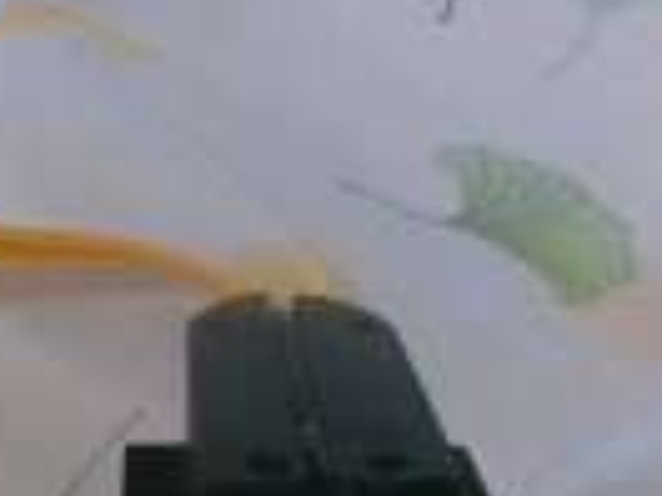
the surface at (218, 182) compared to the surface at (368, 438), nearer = surface at (368, 438)
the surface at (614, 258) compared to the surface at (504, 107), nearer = surface at (614, 258)
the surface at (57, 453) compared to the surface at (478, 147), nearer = surface at (57, 453)
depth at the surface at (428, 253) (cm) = 22
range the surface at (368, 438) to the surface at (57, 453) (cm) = 12
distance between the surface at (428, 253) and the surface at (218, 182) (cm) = 5
